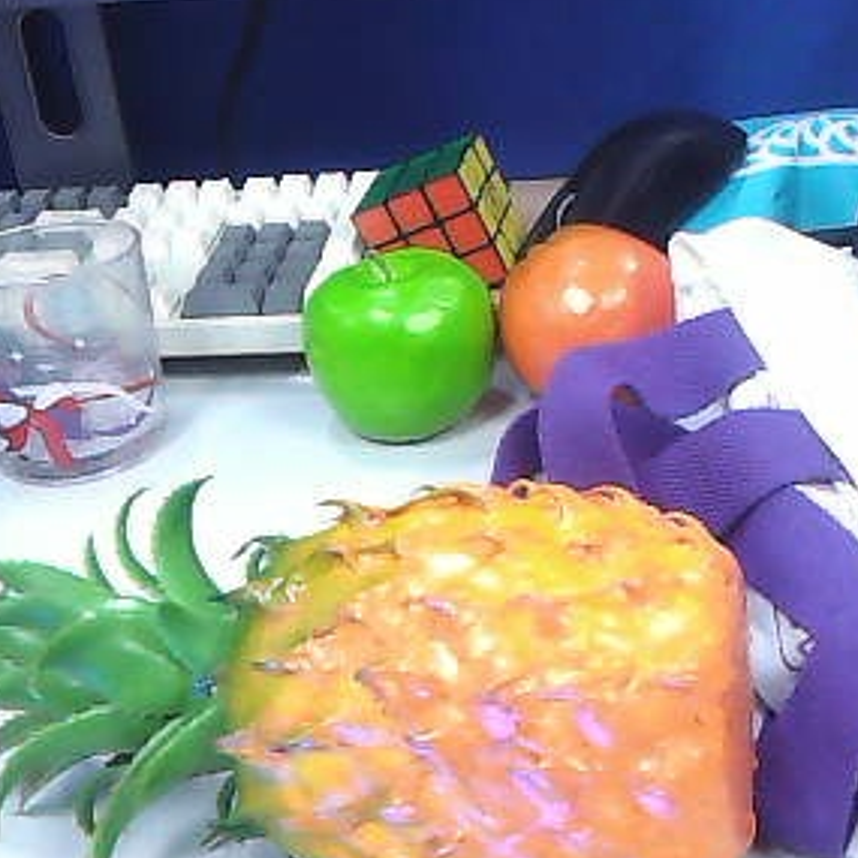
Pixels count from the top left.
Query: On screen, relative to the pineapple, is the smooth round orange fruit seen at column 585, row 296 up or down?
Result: Up.
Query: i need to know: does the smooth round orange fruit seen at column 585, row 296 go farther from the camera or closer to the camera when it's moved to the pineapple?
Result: Closer.
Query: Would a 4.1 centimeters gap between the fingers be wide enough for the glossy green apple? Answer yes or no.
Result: No.
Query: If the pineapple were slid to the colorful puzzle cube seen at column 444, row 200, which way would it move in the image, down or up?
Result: Up.
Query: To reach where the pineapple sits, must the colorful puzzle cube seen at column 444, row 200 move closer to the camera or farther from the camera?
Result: Closer.
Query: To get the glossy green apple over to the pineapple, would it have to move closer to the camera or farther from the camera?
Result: Closer.
